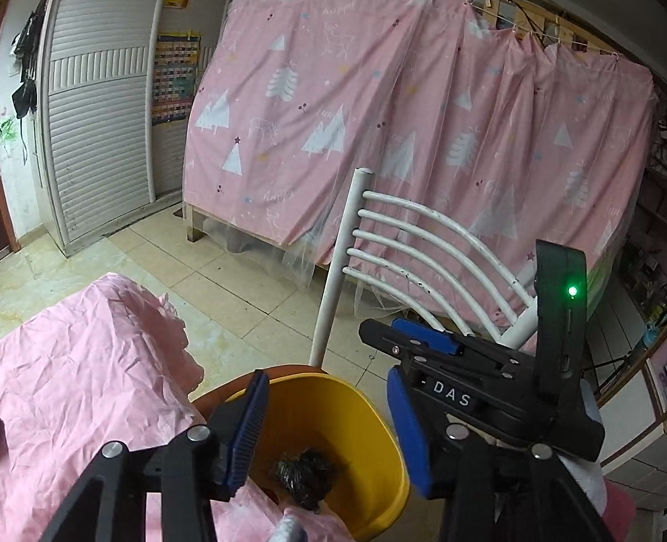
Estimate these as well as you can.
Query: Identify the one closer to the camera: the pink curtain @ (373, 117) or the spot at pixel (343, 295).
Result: The pink curtain @ (373, 117)
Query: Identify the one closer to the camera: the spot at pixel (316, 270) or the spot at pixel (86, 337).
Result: The spot at pixel (86, 337)
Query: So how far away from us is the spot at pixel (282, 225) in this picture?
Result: Roughly 1.32 m
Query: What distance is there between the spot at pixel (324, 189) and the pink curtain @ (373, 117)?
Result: Roughly 0.36 m
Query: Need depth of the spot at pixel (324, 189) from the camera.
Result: Roughly 1.19 m
